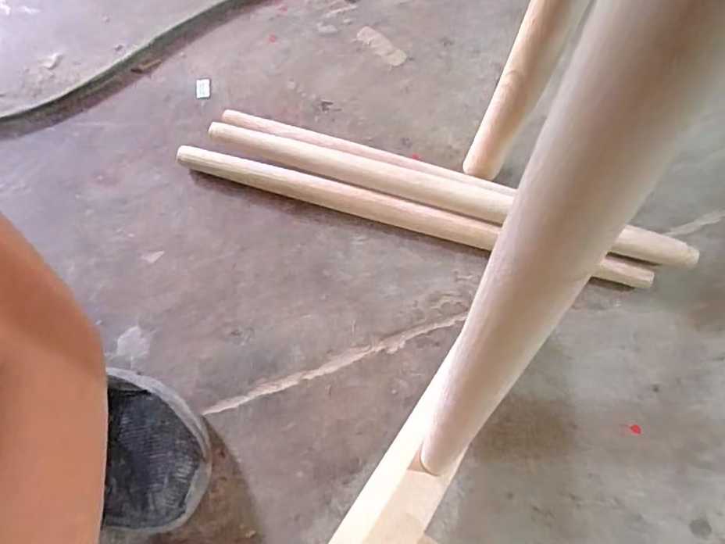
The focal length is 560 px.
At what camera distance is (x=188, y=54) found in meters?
0.581

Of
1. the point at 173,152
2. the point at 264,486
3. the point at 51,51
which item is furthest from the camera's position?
the point at 51,51

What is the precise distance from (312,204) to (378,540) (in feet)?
0.931

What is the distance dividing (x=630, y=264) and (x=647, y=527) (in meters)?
0.197

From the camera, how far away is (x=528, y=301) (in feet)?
0.480

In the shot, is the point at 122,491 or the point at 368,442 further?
the point at 368,442

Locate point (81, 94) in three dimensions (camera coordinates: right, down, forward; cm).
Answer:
(-28.2, -17.8, 55.7)

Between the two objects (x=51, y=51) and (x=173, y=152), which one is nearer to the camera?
(x=173, y=152)

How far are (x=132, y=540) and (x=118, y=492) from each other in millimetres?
54

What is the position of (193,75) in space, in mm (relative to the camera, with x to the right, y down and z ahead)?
(-173, -201, 568)

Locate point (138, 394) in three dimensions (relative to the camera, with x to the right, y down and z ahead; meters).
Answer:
(-0.163, 0.089, 0.405)

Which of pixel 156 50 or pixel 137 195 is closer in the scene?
pixel 137 195

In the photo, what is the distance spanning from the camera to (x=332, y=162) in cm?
48.7

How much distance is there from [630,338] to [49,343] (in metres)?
0.420

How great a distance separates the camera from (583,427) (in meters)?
0.428

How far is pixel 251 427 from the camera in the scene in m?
0.431

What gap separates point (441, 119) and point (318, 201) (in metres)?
0.151

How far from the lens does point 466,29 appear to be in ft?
1.902

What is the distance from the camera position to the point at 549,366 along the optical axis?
0.446m

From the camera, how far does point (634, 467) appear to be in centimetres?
41.8

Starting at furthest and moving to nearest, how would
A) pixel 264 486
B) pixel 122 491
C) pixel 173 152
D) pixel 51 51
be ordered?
1. pixel 51 51
2. pixel 173 152
3. pixel 264 486
4. pixel 122 491

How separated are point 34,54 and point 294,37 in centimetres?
27.4

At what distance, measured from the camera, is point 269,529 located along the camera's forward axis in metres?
0.401
